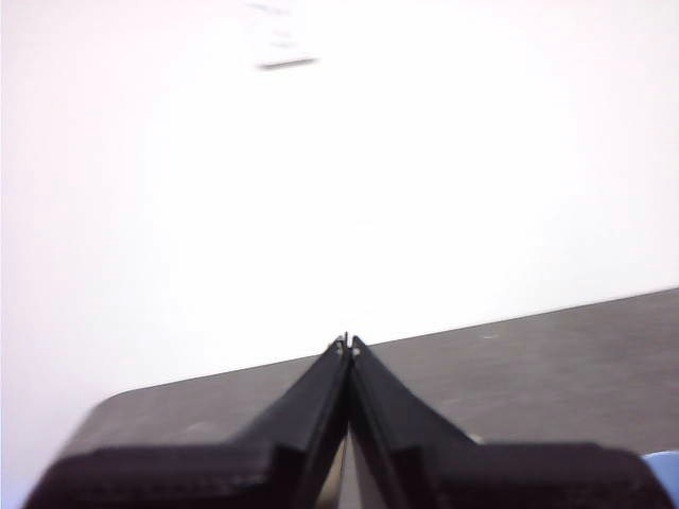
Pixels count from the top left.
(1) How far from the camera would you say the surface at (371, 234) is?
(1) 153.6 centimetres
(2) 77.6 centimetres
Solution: (2)
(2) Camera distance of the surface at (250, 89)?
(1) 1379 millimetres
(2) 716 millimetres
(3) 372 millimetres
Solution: (2)
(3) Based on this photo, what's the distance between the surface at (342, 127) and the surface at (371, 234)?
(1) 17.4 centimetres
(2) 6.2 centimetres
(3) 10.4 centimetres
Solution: (1)
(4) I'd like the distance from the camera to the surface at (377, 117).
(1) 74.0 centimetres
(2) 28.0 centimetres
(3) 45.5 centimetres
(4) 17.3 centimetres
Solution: (1)
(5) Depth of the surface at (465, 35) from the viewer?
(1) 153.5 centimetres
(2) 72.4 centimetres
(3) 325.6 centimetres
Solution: (2)
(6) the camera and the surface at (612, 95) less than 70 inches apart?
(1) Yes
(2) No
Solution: (1)
